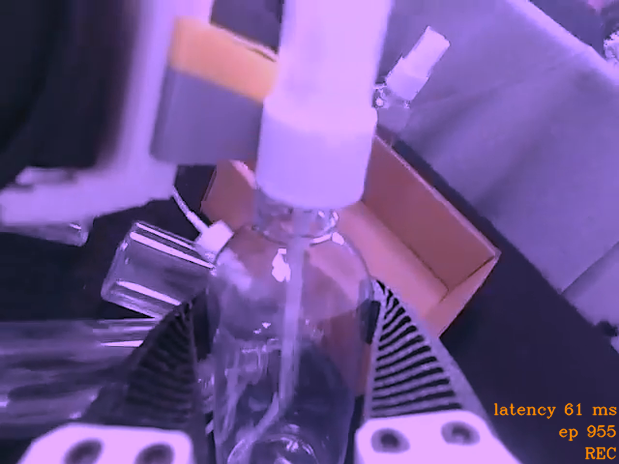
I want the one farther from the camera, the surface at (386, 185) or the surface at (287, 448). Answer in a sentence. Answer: Comparing the surface at (386, 185) with the surface at (287, 448), the object at greater depth is the surface at (386, 185).
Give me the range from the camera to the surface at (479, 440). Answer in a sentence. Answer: From the look of it, the surface at (479, 440) is 2.9 inches from the camera.
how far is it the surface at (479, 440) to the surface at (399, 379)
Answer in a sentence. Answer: The surface at (479, 440) and the surface at (399, 379) sit about 0.8 inches from each other.
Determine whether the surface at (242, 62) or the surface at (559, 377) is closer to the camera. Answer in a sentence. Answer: For the surface at (242, 62) versus the surface at (559, 377), closer to the camera is the surface at (242, 62).
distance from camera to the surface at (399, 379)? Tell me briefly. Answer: The surface at (399, 379) is at a depth of 3.5 inches.
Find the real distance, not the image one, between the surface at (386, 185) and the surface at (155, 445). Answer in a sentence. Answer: The actual distance between the surface at (386, 185) and the surface at (155, 445) is close to 12.3 inches.
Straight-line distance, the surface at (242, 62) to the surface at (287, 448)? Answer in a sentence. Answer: A straight line from the surface at (242, 62) to the surface at (287, 448) would be 4.1 inches long.
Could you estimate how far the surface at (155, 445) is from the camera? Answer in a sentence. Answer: From the look of it, the surface at (155, 445) is 2.8 inches from the camera.
